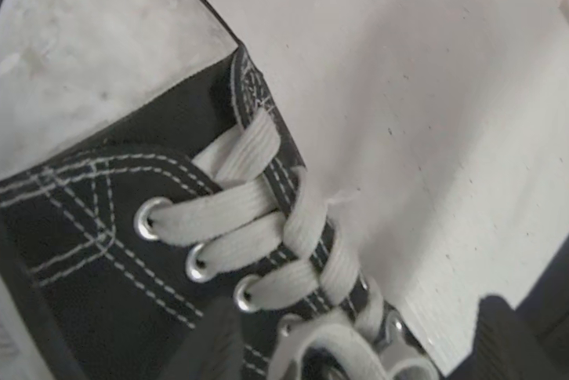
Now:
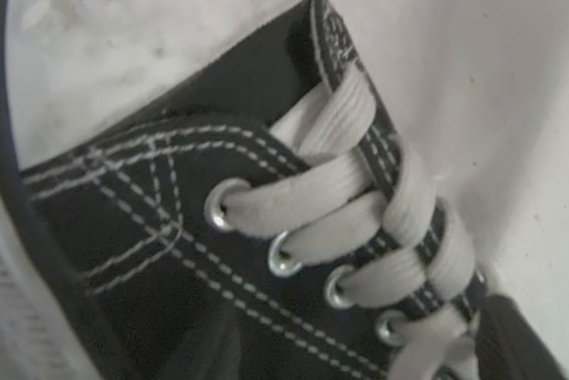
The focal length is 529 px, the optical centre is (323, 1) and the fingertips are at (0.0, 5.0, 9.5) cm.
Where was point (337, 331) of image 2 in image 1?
[245, 332]
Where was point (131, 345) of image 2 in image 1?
[67, 331]
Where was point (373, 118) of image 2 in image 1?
[277, 152]
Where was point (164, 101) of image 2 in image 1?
[106, 133]
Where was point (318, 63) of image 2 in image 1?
[234, 107]
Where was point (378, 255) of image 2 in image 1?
[279, 265]
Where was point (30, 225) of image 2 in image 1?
out of view
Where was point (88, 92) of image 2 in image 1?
[45, 124]
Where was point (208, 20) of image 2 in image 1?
[144, 71]
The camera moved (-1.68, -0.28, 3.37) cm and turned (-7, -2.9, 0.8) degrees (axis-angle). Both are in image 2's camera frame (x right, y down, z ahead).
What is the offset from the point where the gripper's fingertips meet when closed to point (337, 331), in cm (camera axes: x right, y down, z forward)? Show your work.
In image 1: (245, 332)
Lens distortion: small
Without the rotation = (245, 332) rotated by (7, 2.9, -0.8) degrees = (280, 247)
Shift in y = 247 - 331 = -84 px
Pixels from centre = 247 - 1 = 246 px
Depth = (focal length * move down - pixels from centre * move ahead) / shift = (529 * (-0.28) - 246 * 3.37) / (-84) = (-148.12 - 829.02) / (-84) = -977.14 / (-84) = 11.6 cm
Right of the camera ~ 0.3 cm
Down from the camera ~ 6.8 cm
From the fingertips = (right, down, depth) - fingertips = (0.3, 6.8, 11.6) - (0.0, 5.0, 9.5) = (0.3, 1.8, 2.1) cm
If I closed now, would that point be between the fingertips? no
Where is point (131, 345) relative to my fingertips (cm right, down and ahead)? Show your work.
In image 1: (67, 331)
Lens distortion: small
Without the rotation = (67, 331) rotated by (7, 2.9, -0.8) degrees = (118, 244)
Shift in y = 244 - 345 = -101 px
Pixels from centre = 244 - 1 = 243 px
Depth = (focal length * move down - pixels from centre * move ahead) / shift = (529 * (-0.28) - 243 * 3.37) / (-101) = (-148.12 - 818.91) / (-101) = -967.03 / (-101) = 9.6 cm
Right of the camera ~ -3.5 cm
Down from the camera ~ 5.9 cm
From the fingertips = (right, down, depth) - fingertips = (-3.5, 5.9, 9.6) - (0.0, 5.0, 9.5) = (-3.5, 0.9, 0.1) cm
If I closed now, would that point be between the fingertips? maybe
